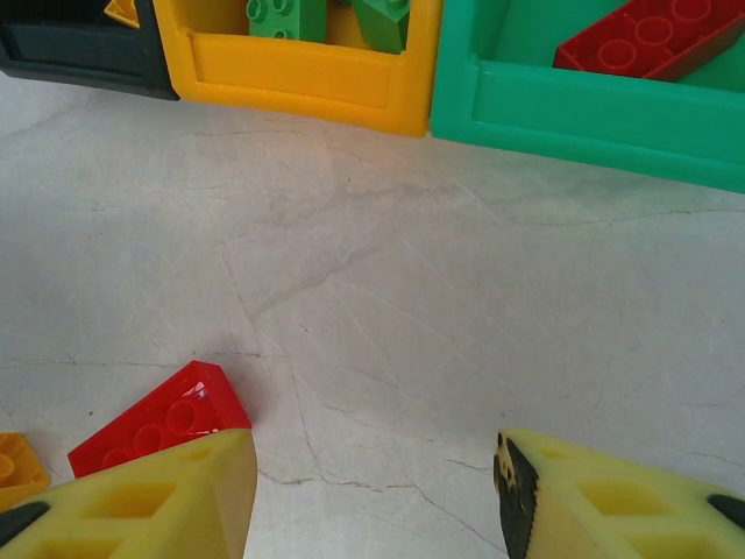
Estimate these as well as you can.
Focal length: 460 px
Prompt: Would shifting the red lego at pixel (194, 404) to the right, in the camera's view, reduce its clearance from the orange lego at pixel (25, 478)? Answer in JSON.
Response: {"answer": "no"}

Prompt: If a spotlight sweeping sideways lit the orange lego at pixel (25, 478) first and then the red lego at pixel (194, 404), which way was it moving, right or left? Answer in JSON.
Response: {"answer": "right"}

